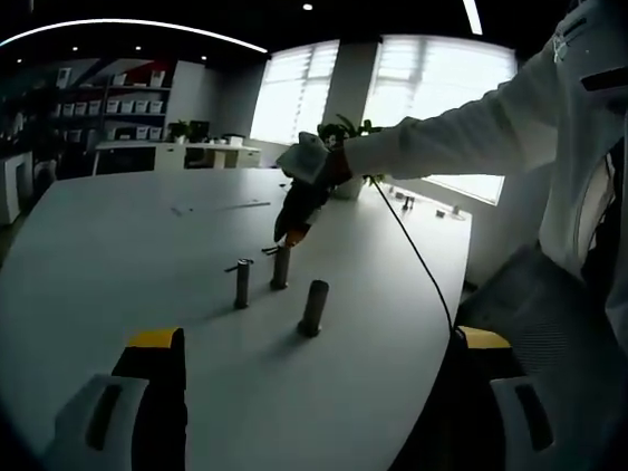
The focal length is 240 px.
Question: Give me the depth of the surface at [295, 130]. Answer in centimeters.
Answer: 339.6cm

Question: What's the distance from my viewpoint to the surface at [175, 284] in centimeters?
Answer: 27.3cm

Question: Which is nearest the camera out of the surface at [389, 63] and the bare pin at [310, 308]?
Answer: The bare pin at [310, 308]

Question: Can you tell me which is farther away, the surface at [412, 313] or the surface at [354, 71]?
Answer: The surface at [354, 71]

